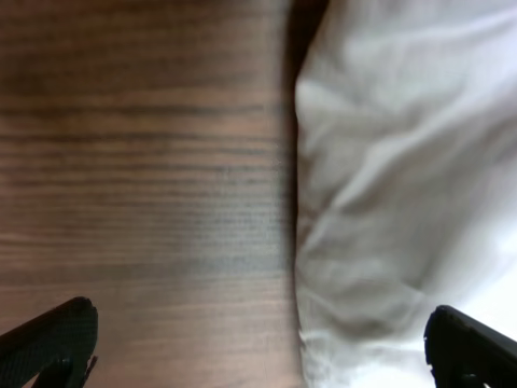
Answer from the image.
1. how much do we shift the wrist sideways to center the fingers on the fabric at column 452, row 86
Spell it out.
seven centimetres right
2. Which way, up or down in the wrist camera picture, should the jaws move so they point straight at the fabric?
up
